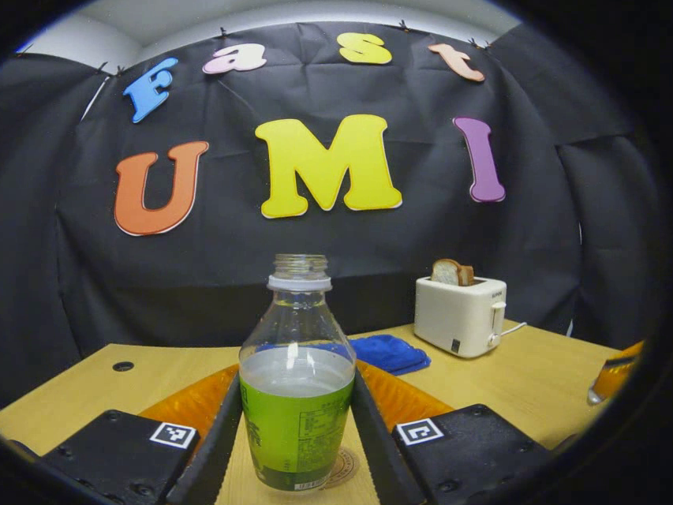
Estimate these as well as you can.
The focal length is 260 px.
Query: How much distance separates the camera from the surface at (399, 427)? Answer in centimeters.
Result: 6.6 centimeters.
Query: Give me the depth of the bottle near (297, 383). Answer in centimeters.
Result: 9.2 centimeters.
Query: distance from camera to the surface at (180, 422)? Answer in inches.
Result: 2.4 inches.
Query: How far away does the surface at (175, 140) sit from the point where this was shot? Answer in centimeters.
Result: 52.7 centimeters.
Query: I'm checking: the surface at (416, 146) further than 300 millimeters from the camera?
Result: Yes.
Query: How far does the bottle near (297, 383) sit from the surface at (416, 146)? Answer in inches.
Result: 26.3 inches.
